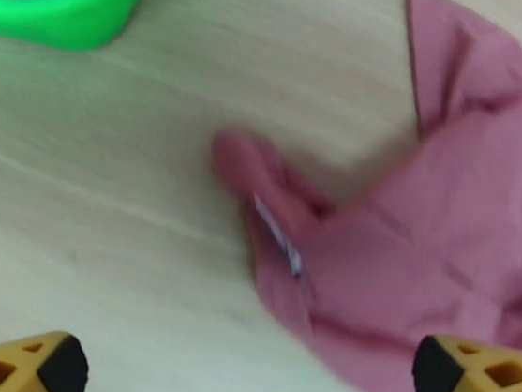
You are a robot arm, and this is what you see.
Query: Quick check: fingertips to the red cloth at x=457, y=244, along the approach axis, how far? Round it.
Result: Approximately 14 cm.
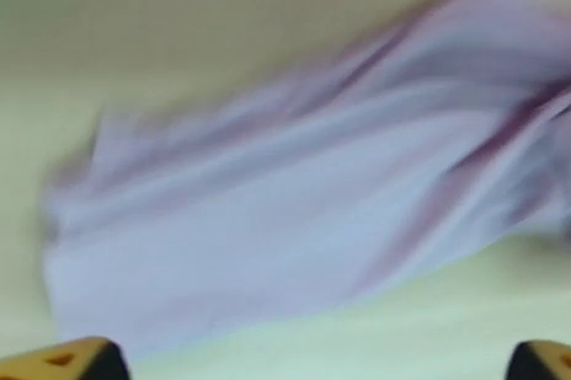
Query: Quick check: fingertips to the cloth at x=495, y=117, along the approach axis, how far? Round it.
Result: Approximately 24 cm.
